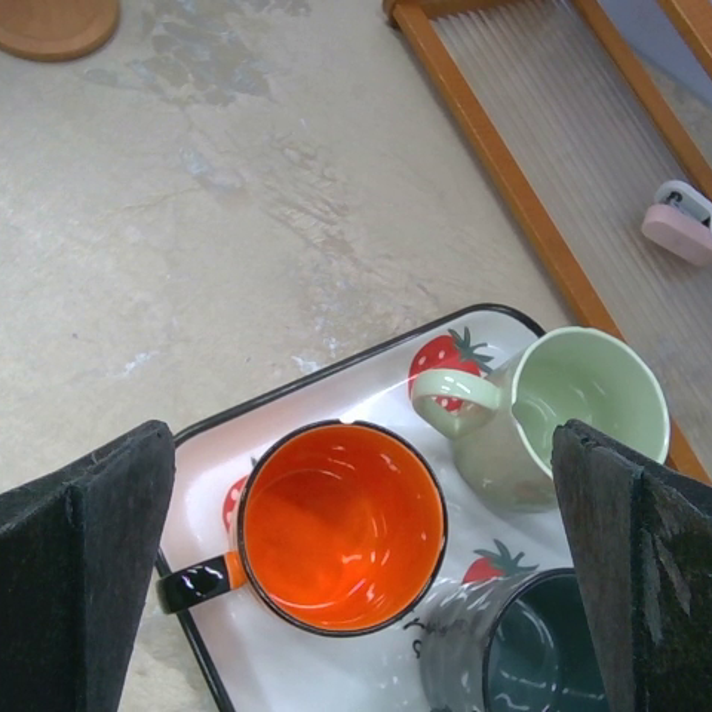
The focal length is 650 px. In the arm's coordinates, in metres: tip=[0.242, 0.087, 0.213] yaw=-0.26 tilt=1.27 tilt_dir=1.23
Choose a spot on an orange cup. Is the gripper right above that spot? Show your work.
Orange cup: at (337, 530)
Spot straight below the gripper: (265, 531)
Offset right in the image ≈ 0.037 m
Offset up in the image ≈ 0.002 m
Image right, in the arm's axes = (cos(yaw), sin(yaw)) = (cos(-0.26), sin(-0.26)) = (0.966, -0.257)
Image up, in the arm's axes = (-sin(yaw), cos(yaw)) = (0.257, 0.966)
Move = offset right · image right + offset up · image up = 0.037 · (0.966, -0.257) + 0.002 · (0.257, 0.966) = (0.036, -0.008) m
New position = tip + move = (0.242, 0.087) + (0.036, -0.008) = (0.278, 0.079) m
Length of the move = √(0.036² + (-0.008)²) = 0.037 m
Lined up (within 0.02 m)? 0.037 ≥ 0.02, so no
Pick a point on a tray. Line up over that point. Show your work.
Tray: at (276, 668)
Spot straight below the gripper: (265, 531)
Offset right in the image ≈ 0.009 m
Offset up in the image ≈ -0.065 m
Image right, in the arm's axes = (cos(yaw), sin(yaw)) = (cos(-0.26), sin(-0.26)) = (0.966, -0.257)
Image up, in the arm's axes = (-sin(yaw), cos(yaw)) = (0.257, 0.966)
Move = offset right · image right + offset up · image up = 0.009 · (0.966, -0.257) + (-0.065) · (0.257, 0.966) = (-0.008, -0.065) m
New position = tip + move = (0.242, 0.087) + (-0.008, -0.065) = (0.234, 0.022) m
Length of the move = √((-0.008)² + (-0.065)²) = 0.065 m
Already lined up (within 0.02 m)? 0.065 ≥ 0.02, so no
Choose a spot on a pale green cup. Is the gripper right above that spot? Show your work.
Pale green cup: at (577, 377)
Spot straight below the gripper: (265, 531)
Offset right in the image ≈ 0.159 m
Offset up in the image ≈ 0.082 m
Image right, in the arm's axes = (cos(yaw), sin(yaw)) = (cos(-0.26), sin(-0.26)) = (0.966, -0.257)
Image up, in the arm's axes = (-sin(yaw), cos(yaw)) = (0.257, 0.966)
Move = offset right · image right + offset up · image up = 0.159 · (0.966, -0.257) + 0.082 · (0.257, 0.966) = (0.175, 0.038) m
New position = tip + move = (0.242, 0.087) + (0.175, 0.038) = (0.417, 0.125) m
Length of the move = √(0.175² + 0.038²) = 0.179 m
Lined up (within 0.02 m)? 0.179 ≥ 0.02, so no
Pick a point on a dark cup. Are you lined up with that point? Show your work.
Dark cup: at (508, 660)
Spot straight below the gripper: (265, 531)
Offset right in the image ≈ 0.134 m
Offset up in the image ≈ -0.064 m
Image right, in the arm's axes = (cos(yaw), sin(yaw)) = (cos(-0.26), sin(-0.26)) = (0.966, -0.257)
Image up, in the arm's axes = (-sin(yaw), cos(yaw)) = (0.257, 0.966)
Move = offset right · image right + offset up · image up = 0.134 · (0.966, -0.257) + (-0.064) · (0.257, 0.966) = (0.113, -0.096) m
New position = tip + move = (0.242, 0.087) + (0.113, -0.096) = (0.355, -0.009) m
Length of the move = √(0.113² + (-0.096)²) = 0.148 m
Lined up (within 0.02 m)? 0.148 ≥ 0.02, so no
